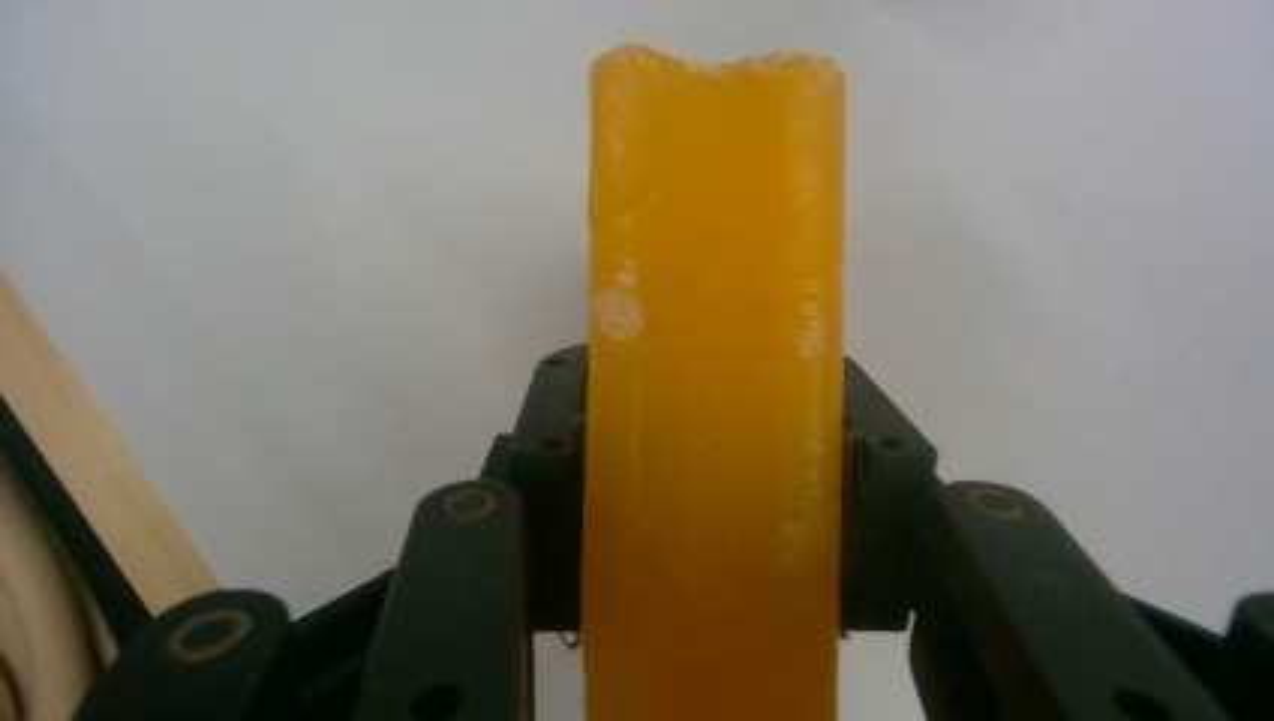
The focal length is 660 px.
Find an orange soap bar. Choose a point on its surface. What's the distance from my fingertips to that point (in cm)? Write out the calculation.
Where the fingertips would meet: at (687, 398), depth ≈ 11.2 cm
Orange soap bar: at (710, 629), depth ≈ 7.3 cm
Ahead = object depth − fingertip depth = 7.3 − 11.2 = -3.9 cm
Right of the fingertips ≈ -0.1 cm
Down from the fingertips ≈ 2.3 cm
Distance = √(ahead² + right² + down²) = √((-3.9)² + (-0.1)² + 2.3²) = 4.5 cm
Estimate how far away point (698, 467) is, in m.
0.072
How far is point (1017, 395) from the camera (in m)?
0.176
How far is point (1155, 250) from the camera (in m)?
0.179
